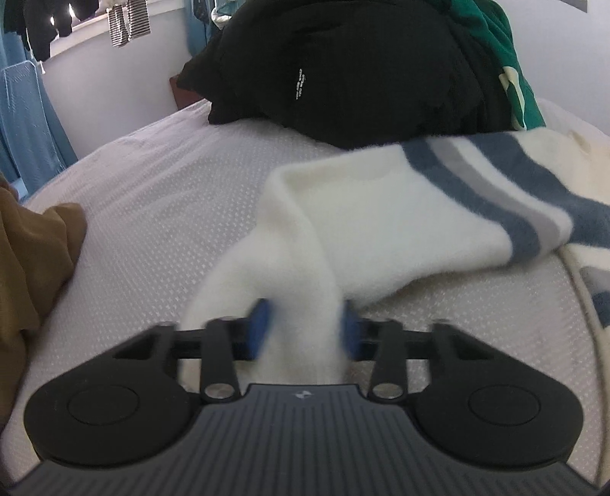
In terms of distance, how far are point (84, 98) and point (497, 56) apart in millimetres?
1827

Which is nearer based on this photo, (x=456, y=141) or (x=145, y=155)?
(x=456, y=141)

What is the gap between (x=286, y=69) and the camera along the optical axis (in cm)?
26.8

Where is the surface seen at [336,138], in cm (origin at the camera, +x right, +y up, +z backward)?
(3.2, 11.1, -28.8)

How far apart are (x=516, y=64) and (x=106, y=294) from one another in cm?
55.3

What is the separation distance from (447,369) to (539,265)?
230 mm

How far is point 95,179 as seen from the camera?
14.87 inches

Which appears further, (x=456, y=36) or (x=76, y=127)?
(x=76, y=127)

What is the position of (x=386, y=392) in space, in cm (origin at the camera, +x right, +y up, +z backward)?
(1.9, -3.6, -6.1)

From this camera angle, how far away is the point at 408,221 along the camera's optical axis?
7.80 inches

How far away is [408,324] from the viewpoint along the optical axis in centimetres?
17.6

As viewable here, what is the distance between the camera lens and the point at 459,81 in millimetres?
281

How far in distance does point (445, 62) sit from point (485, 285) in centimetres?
26.7

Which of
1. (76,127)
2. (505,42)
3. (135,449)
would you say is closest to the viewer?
(135,449)

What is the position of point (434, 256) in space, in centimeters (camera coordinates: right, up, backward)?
(8.3, -0.8, -17.3)

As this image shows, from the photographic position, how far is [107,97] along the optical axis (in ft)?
3.971

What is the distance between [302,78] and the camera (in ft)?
0.882

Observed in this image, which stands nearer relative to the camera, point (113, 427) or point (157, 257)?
point (113, 427)

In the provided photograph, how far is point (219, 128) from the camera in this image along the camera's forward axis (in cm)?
41.6

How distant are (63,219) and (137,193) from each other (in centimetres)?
11.4

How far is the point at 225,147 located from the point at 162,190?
10.5cm

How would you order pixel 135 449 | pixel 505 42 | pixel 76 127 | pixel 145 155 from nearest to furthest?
pixel 135 449 < pixel 505 42 < pixel 145 155 < pixel 76 127

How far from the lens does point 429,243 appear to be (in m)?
0.182
